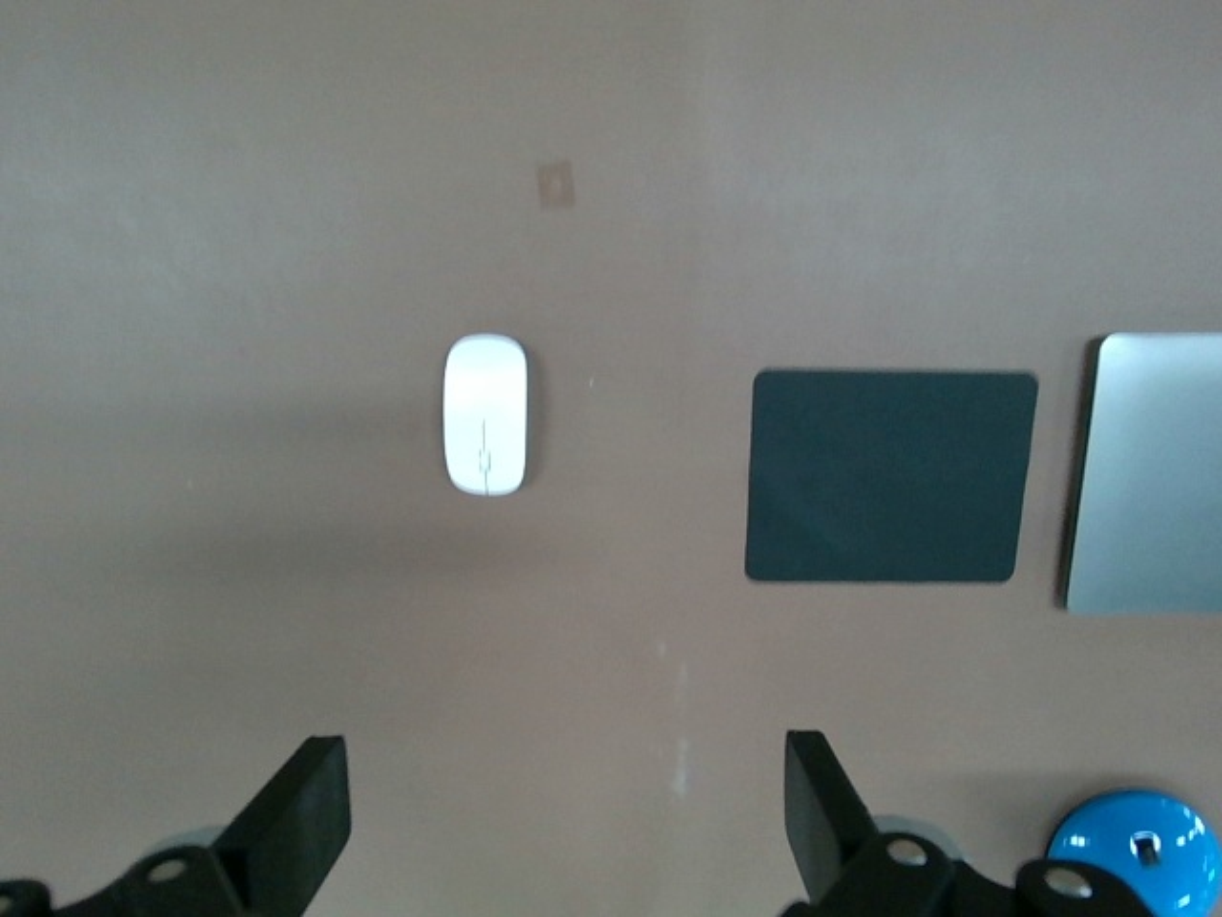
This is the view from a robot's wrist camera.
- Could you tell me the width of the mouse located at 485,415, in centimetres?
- Probably around 5.9 cm.
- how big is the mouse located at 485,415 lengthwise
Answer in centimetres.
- 11.5 cm or so.
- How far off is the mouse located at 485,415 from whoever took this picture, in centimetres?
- Around 52.1 cm.
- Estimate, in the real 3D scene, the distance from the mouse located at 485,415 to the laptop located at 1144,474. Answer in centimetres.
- My estimate is 48.3 cm.
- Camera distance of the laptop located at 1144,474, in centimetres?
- The depth is 54.0 cm.
